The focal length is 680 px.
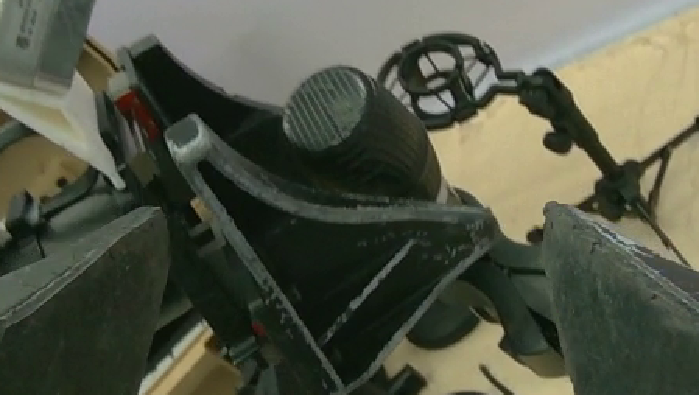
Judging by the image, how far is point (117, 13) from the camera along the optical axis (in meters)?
0.857

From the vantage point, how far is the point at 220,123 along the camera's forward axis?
277 millimetres

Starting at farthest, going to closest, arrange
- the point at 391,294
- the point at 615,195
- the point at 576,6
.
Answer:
the point at 576,6 > the point at 615,195 > the point at 391,294

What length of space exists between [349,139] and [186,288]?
0.228 feet

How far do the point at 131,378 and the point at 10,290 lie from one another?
0.104 feet

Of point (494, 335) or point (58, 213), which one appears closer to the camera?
point (58, 213)

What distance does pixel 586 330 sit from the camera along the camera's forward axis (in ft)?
0.404

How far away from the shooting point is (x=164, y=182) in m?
0.211

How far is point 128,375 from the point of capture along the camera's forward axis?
118mm

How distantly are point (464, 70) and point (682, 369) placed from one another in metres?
0.435

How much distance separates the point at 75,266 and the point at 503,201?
0.643 m

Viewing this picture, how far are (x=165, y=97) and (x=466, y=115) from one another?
27.4cm

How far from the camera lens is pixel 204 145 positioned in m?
0.170

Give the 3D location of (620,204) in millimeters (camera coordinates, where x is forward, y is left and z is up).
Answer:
(542, -218, -5)

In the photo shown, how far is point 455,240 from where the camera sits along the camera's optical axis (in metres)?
0.228

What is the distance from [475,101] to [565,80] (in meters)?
0.311

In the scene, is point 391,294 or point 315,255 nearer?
point 315,255

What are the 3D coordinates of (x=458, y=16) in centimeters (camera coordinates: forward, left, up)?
(78.0, -12.8, 21.4)

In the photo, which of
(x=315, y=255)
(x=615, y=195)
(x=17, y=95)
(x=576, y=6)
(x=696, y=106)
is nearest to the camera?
(x=17, y=95)

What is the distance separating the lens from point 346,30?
0.822 meters

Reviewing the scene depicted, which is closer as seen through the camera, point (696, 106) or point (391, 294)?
point (391, 294)

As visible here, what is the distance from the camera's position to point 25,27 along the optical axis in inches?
6.81

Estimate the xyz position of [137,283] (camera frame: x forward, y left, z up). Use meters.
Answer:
(0.121, 0.037, -0.015)
